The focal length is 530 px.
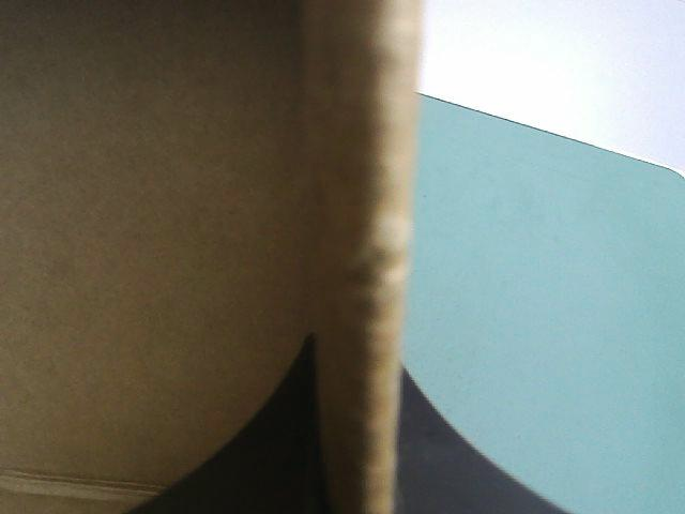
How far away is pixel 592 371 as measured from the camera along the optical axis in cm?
50.8

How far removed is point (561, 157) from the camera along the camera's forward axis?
24.54 inches

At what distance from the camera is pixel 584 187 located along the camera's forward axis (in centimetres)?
60.9

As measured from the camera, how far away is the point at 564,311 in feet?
1.748

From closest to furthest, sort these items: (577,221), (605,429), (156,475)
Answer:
1. (156,475)
2. (605,429)
3. (577,221)

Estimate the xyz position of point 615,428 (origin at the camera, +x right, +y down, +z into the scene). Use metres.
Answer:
(0.250, 0.179, 0.486)

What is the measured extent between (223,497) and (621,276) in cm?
58.7

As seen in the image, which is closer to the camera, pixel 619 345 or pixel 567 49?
pixel 619 345

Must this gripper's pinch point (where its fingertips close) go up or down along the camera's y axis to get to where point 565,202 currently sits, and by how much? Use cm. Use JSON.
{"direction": "up", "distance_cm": 6.5}

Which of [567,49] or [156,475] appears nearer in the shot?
[156,475]

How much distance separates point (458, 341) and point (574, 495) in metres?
0.157

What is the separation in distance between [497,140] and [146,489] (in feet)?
1.795

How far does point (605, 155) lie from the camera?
0.635 metres

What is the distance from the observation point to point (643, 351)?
525 millimetres

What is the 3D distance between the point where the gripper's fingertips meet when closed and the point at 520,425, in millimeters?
411

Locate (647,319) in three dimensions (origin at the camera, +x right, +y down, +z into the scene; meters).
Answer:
(0.310, 0.089, 0.542)

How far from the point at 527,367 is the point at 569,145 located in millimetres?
285

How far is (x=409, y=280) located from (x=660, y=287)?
0.272 m

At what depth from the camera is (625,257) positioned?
0.573 m

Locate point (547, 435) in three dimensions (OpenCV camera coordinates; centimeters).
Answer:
(18.3, 18.1, 47.4)

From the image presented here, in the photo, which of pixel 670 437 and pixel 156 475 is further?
pixel 670 437

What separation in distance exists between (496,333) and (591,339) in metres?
0.097

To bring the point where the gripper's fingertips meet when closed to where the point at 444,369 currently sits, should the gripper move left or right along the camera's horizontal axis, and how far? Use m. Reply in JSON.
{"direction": "right", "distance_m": 0.094}

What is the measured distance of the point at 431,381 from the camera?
48.1 cm

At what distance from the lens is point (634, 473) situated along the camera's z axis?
0.470 metres

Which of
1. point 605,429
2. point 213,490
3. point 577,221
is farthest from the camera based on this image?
point 577,221

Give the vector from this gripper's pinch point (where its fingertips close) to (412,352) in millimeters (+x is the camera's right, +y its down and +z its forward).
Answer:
(65, 80, 368)
